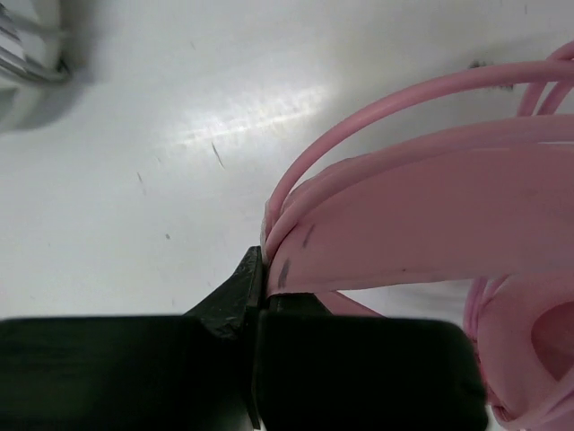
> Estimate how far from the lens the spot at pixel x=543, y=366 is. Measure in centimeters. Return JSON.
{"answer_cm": 16.8}
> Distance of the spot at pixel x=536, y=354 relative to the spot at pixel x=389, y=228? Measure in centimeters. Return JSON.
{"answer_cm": 14.0}
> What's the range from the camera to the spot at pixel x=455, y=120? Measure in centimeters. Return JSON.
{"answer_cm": 21.0}
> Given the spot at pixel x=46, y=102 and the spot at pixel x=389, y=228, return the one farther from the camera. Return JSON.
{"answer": "spot at pixel x=46, y=102"}
